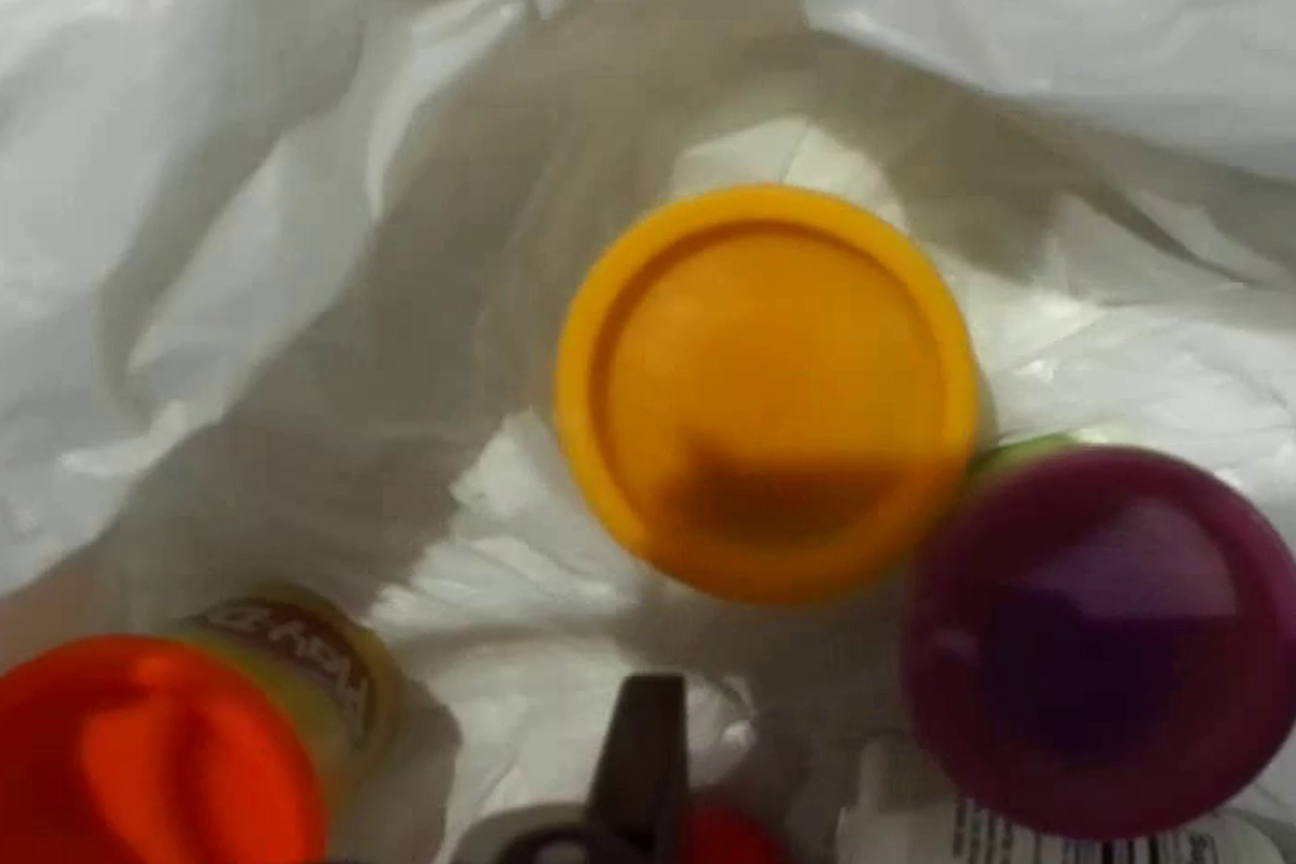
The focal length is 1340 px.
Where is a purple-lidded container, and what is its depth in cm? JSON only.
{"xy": [1103, 660], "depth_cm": 16.8}
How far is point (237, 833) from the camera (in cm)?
18.1
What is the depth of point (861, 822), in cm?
19.2
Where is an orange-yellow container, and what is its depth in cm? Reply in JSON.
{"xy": [762, 360], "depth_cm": 16.0}
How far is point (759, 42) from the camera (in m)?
0.192
